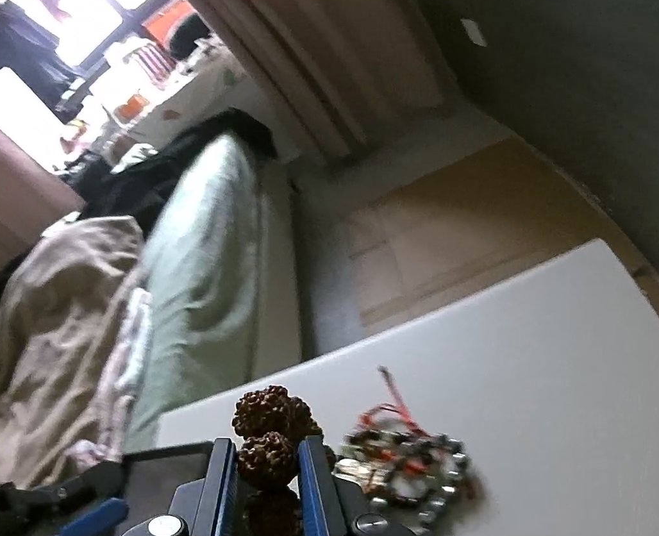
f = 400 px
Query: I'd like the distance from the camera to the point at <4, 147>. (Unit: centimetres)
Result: ~129.0 cm.
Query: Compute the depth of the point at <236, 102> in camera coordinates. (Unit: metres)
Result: ~1.455 m.
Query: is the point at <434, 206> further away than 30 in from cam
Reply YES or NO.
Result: YES.
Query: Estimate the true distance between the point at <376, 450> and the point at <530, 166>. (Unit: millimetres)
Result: ~1057 mm.
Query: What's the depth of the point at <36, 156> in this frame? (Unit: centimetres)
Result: ~145.6 cm.
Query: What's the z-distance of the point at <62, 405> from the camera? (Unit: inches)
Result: ~15.6 in.
